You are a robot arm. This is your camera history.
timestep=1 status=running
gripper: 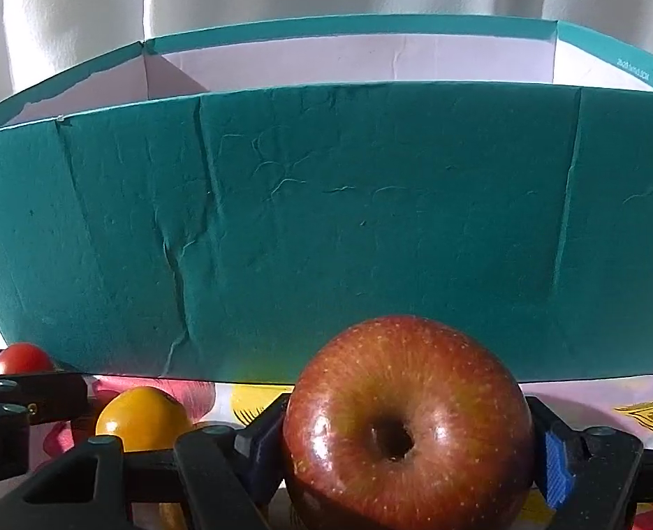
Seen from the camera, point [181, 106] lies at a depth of 136 millimetres.
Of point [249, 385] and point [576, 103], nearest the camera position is point [576, 103].
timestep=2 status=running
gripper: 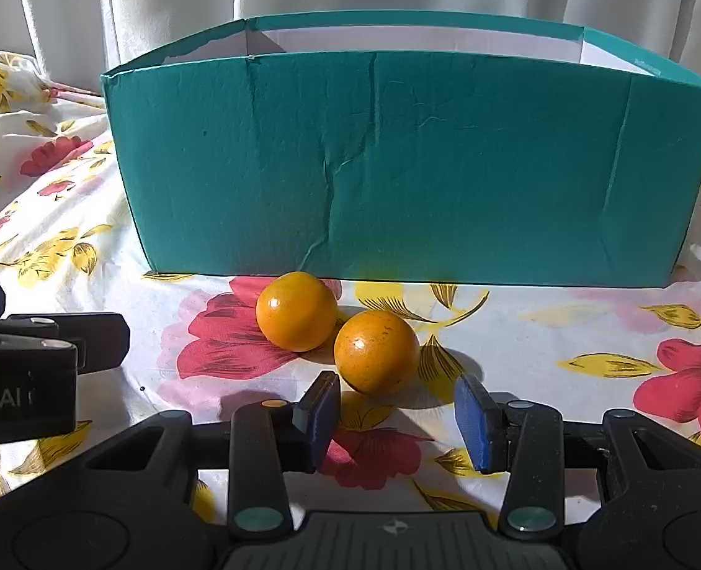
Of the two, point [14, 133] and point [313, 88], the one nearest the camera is point [313, 88].
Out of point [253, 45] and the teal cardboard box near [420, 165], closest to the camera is the teal cardboard box near [420, 165].
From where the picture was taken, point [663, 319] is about 187 millimetres away.
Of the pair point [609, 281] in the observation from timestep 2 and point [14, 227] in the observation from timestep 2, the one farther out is point [14, 227] in the observation from timestep 2.
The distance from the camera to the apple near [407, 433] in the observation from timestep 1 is 103 millimetres.
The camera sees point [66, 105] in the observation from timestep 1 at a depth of 257 millimetres.
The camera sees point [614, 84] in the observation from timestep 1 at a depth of 218 millimetres.
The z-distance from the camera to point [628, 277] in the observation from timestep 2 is 204 millimetres.
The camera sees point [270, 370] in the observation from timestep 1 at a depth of 188 millimetres.
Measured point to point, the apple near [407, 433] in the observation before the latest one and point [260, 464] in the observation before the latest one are 31 millimetres apart.
